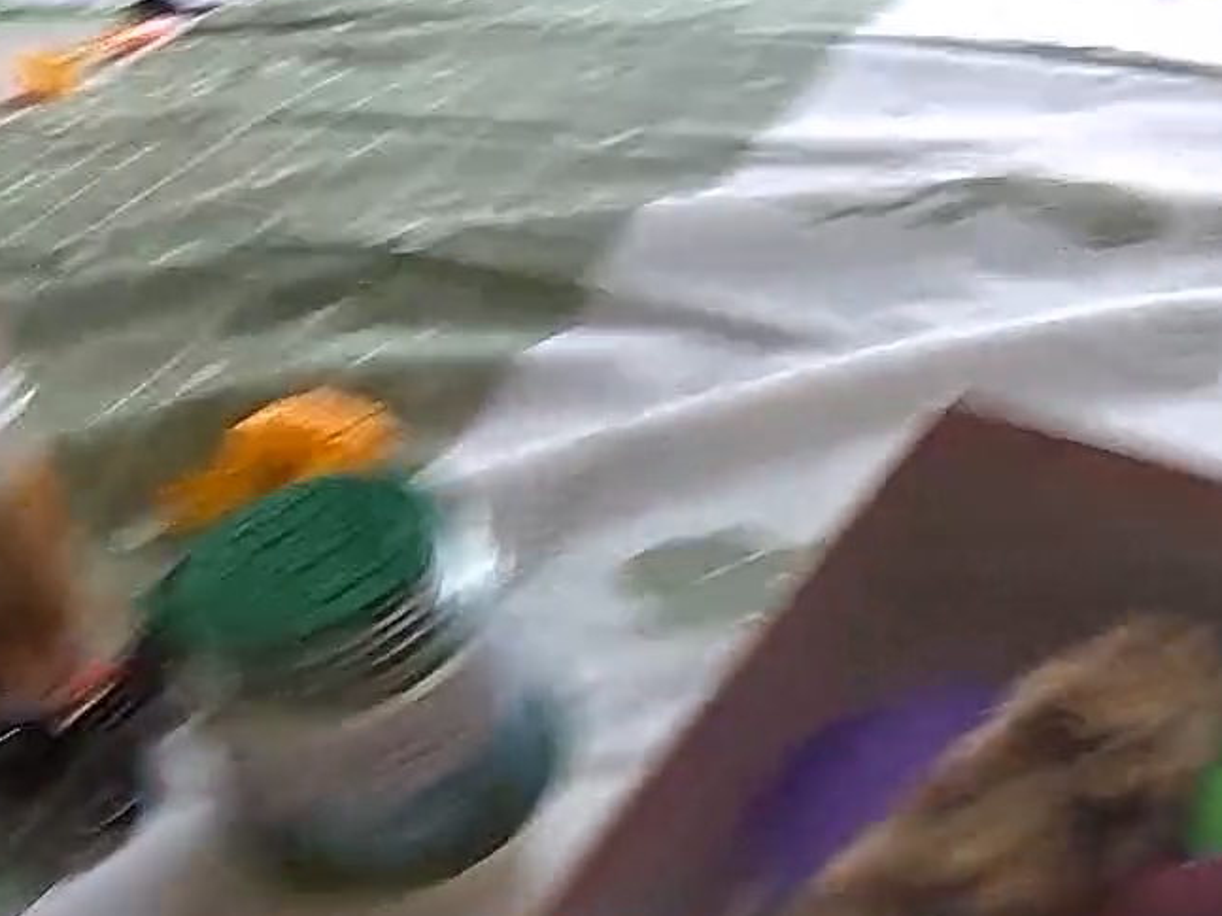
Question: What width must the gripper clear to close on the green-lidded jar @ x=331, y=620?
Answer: 65 millimetres

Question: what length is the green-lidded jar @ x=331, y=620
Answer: 93 millimetres

